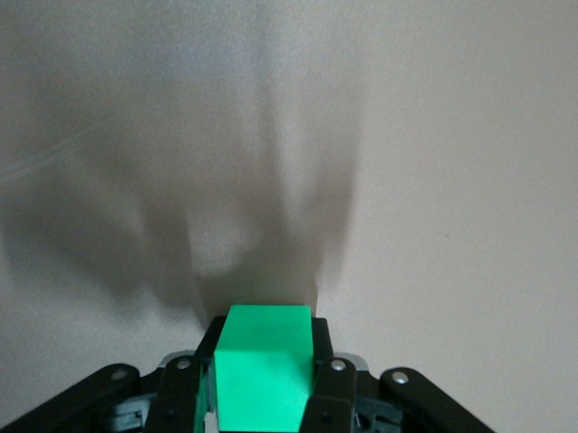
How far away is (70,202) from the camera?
0.134 metres

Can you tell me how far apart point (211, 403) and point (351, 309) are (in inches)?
3.10

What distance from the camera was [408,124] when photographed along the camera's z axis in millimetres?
147

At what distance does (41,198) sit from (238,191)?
7.4cm

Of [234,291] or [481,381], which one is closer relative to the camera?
[234,291]

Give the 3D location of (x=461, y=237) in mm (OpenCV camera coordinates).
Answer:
(84, 9, 172)

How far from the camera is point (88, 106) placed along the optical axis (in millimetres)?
124

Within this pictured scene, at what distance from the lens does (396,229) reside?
0.163 metres

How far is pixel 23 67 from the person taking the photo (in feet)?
0.380

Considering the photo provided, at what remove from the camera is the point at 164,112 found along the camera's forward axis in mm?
129

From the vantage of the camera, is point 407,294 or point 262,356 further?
point 407,294

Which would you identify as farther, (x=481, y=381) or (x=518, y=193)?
(x=481, y=381)

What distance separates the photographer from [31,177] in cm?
12.8

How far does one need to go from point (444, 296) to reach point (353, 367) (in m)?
0.089

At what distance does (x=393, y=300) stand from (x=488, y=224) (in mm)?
60

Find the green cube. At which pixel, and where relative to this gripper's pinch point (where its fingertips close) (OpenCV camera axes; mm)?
[264, 365], offset (1, -12, -44)

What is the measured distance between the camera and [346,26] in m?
0.129

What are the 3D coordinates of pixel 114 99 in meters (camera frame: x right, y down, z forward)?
(-0.064, -0.043, 0.125)
